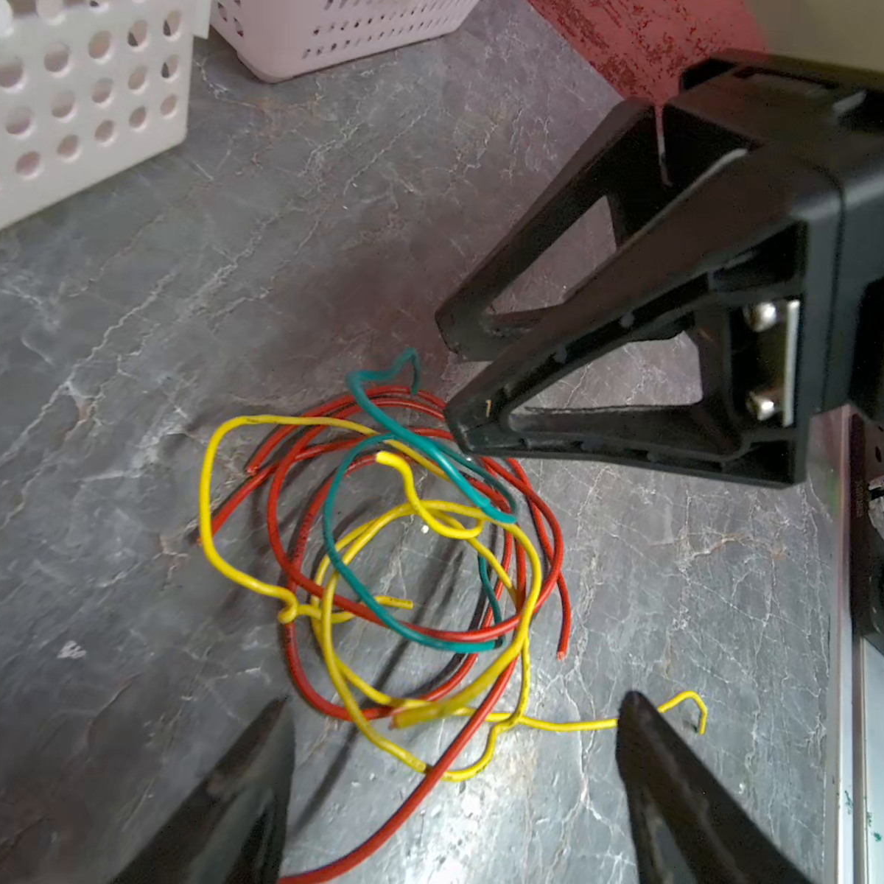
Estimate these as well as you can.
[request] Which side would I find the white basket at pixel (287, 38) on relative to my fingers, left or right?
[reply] left
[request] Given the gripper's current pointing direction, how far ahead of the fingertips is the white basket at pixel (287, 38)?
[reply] 23 cm
